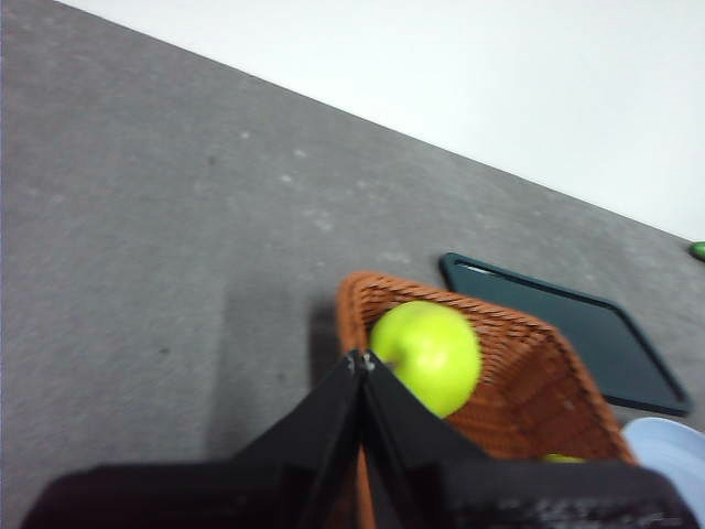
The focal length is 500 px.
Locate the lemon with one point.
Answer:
[564, 459]

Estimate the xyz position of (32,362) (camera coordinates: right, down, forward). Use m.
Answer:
(-0.172, 0.051, 0.264)

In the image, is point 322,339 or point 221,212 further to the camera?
point 221,212

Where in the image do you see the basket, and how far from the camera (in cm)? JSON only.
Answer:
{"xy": [518, 376], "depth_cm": 39.0}

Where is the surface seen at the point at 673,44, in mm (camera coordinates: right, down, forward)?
(481, -340, 770)

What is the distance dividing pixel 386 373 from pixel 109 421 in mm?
203

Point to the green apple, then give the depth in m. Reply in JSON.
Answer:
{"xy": [429, 355], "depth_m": 0.280}

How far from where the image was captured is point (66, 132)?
0.427 m

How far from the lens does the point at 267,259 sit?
1.349 feet

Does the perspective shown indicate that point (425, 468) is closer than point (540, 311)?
Yes

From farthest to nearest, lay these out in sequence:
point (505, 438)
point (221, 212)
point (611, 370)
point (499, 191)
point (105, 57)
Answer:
1. point (499, 191)
2. point (105, 57)
3. point (611, 370)
4. point (221, 212)
5. point (505, 438)

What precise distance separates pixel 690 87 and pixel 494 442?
77.5 cm

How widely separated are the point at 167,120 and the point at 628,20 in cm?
66.5

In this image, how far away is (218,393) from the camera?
0.296 meters

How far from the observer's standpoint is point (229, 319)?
344mm

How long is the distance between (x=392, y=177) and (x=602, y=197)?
0.506 meters

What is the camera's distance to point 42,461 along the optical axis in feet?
0.755

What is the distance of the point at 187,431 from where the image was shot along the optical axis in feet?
0.887

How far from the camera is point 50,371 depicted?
264 millimetres

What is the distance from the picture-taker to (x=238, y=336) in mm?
336
